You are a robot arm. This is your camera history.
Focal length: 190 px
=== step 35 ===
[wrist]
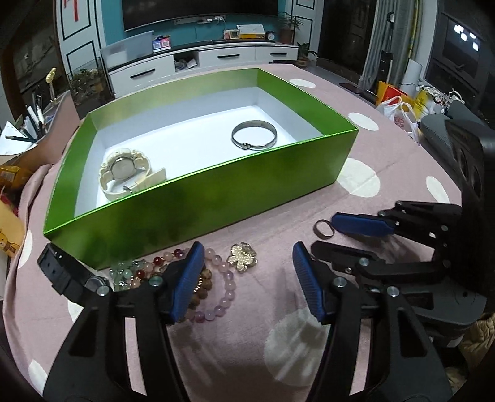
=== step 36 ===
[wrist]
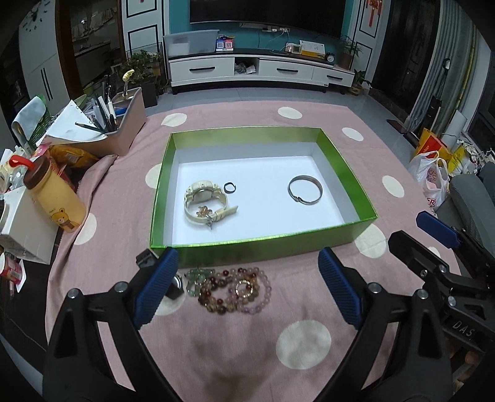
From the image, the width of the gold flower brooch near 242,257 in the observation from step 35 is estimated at 2.2 cm.
